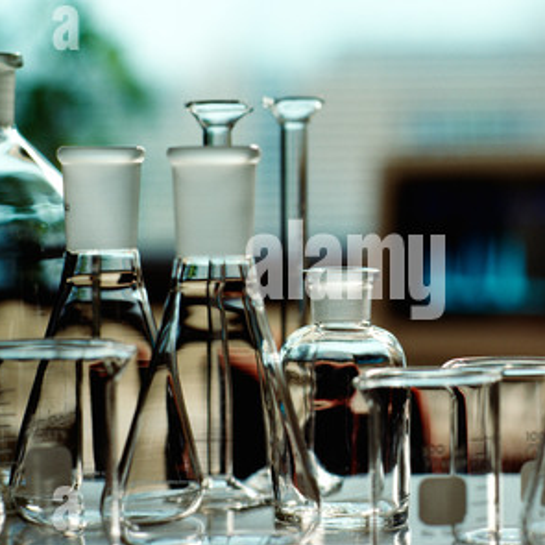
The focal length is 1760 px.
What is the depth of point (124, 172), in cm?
82.4
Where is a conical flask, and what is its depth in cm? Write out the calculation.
Location: (218, 364)
Endpoints: (211, 146), (226, 542)
Apparent size = √((226 - 211)² + (542 - 146)²) = 396 px
Actual size ≈ 18.1 cm
Distance from the camera = focal length × actual size / apparent size = 1760 × 18.1 / 396 = 80.4 cm
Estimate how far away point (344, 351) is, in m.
0.85
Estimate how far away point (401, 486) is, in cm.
80.7
